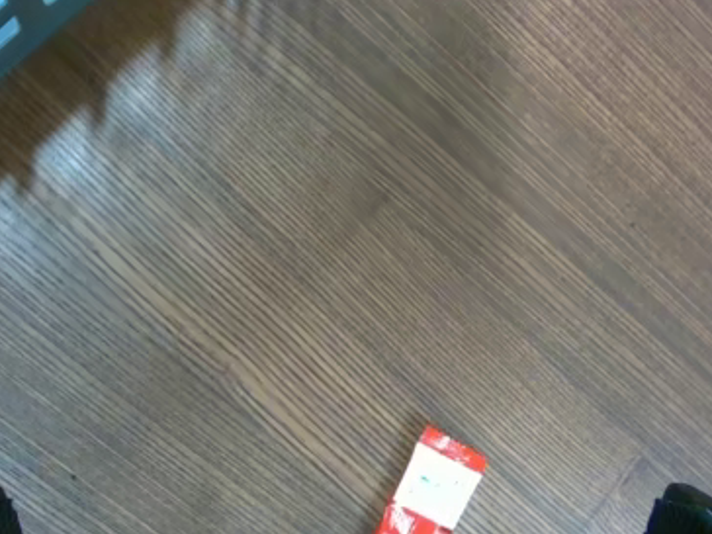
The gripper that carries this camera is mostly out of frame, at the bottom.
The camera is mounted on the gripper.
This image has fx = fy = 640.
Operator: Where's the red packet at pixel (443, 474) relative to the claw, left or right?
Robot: right
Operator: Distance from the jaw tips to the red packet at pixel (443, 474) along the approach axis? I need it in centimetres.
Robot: 12.7
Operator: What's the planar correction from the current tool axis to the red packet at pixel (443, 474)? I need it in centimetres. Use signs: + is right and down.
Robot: [4.3, 10.4]
